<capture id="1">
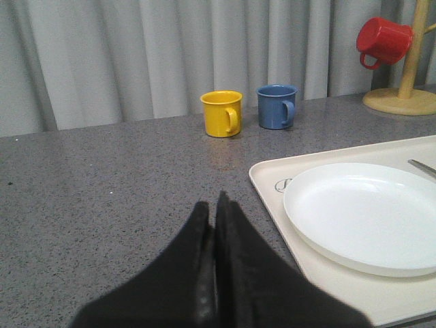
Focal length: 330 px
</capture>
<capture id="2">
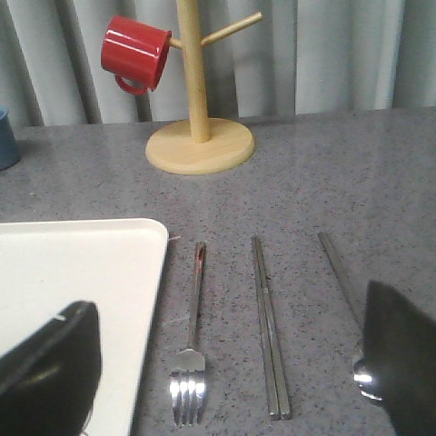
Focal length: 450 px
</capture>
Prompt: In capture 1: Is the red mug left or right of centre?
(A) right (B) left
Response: A

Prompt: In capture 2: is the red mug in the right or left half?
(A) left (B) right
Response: A

